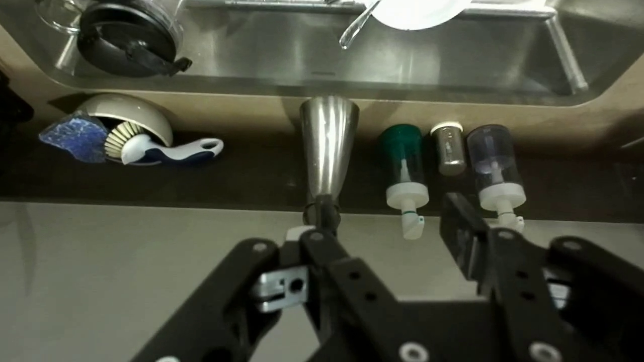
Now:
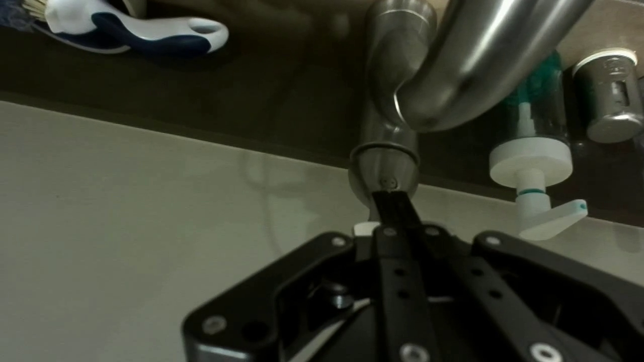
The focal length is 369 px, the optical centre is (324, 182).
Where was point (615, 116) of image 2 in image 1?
[450, 162]
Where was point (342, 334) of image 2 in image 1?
on the gripper
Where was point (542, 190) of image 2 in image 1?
[414, 210]
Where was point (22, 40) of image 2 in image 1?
[95, 165]
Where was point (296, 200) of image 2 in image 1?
[279, 237]
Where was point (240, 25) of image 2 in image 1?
[229, 137]
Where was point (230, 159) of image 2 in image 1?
[235, 218]
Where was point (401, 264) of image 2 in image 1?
on the gripper
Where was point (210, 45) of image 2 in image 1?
[213, 153]
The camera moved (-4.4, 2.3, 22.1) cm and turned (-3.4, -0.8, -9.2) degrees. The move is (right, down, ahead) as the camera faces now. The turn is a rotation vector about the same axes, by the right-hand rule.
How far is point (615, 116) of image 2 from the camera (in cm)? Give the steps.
In image 1: (450, 162)
Lens distortion: small
Corrected for the turn = (450, 162) rotated by (3.4, 0.8, 9.2) degrees = (460, 161)
Parallax in x = 460 − 615 = -155 px
Pixels from centre = 460 − 324 = 136 px
Depth = (focal length × move right − pixels from centre × move ahead) / parallax = (369 × (-4.4) − 136 × 22.1) / (-155) = (-1623.6 − 3005.6) / (-155) = -4629.2 / (-155) = 29.9 cm
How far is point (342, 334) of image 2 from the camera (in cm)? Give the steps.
In image 1: it moves with the camera, so can't triangulate
Estimated depth ≈ 8.6 cm
